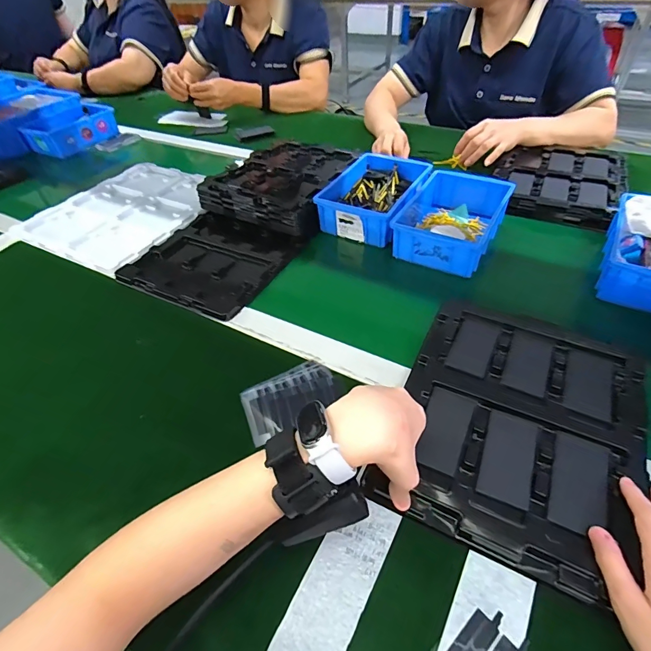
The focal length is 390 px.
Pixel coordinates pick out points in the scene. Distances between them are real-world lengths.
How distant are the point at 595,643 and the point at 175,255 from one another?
67.7cm

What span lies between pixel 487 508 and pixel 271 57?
1.41 m

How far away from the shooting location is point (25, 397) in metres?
0.55

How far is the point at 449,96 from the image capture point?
1007 mm

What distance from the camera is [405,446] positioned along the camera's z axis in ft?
0.93

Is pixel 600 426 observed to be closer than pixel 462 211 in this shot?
Yes

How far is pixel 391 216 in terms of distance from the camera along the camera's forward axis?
59.4 centimetres

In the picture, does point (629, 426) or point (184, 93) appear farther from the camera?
point (184, 93)

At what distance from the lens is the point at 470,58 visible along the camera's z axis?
95.5 centimetres

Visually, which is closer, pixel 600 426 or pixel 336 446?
pixel 336 446

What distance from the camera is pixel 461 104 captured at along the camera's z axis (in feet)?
3.26

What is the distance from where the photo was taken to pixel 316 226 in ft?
2.24

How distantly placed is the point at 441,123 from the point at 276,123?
46.4 cm

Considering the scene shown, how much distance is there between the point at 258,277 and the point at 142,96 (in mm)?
1152

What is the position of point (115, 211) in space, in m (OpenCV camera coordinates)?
(-0.410, -0.224, 0.762)

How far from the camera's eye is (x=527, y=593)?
303mm

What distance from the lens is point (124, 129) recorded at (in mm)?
1096

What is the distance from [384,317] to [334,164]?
347mm

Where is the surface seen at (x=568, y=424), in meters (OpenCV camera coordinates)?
(0.237, 0.096, 0.380)

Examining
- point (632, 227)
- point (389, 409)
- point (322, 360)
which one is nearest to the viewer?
point (389, 409)

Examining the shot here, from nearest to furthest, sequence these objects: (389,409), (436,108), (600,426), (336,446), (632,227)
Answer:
(336,446) → (389,409) → (600,426) → (632,227) → (436,108)

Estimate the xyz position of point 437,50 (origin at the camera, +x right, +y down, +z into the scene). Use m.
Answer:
(0.285, -0.696, 0.987)

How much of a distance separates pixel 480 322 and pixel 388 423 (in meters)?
0.27
